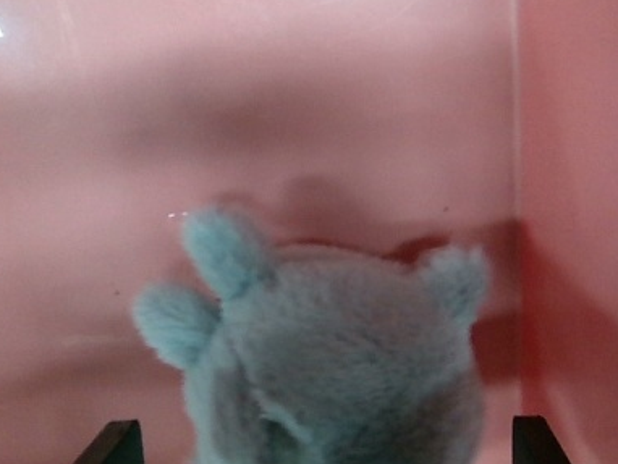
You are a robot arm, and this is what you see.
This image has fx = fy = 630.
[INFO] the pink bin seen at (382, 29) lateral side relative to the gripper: right
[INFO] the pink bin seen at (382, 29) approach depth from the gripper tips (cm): 3.1
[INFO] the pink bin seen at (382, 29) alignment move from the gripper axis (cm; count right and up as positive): 1.5, 10.7
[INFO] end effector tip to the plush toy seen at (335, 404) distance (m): 0.020
